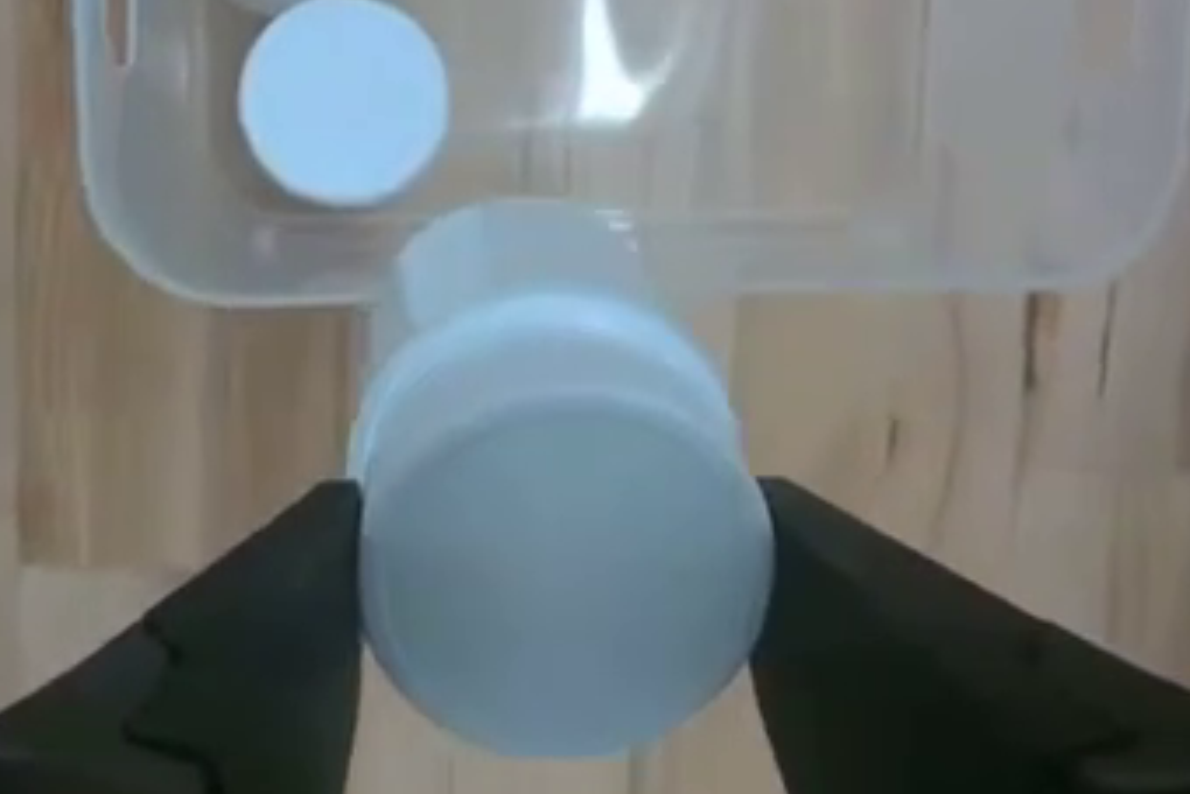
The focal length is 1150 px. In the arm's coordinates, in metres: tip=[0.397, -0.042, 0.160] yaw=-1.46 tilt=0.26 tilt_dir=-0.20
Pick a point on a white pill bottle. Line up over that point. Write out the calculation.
White pill bottle: at (568, 564)
Going straight down, the gripper lands at: (550, 527)
Gap right in the picture ≈ -0.002 m
Gap up in the picture ≈ 0.001 m
Picture right, in the arm's axes = (cos(yaw), sin(yaw)) = (cos(-1.46), sin(-1.46)) = (0.111, -0.994)
Picture up, in the arm's axes = (-sin(yaw), cos(yaw)) = (0.994, 0.111)
Move = gap right × picture right + gap up × picture up = -0.002 × (0.111, -0.994) + 0.001 × (0.994, 0.111) = (0.001, 0.002) m
Target = tip + move = (0.397, -0.042) + (0.001, 0.002) = (0.398, -0.040) m
Distance to move = √(0.001² + 0.002²) = 0.002 m
Lined up before moving (within 0.02 m)? 0.002 < 0.02, so yes
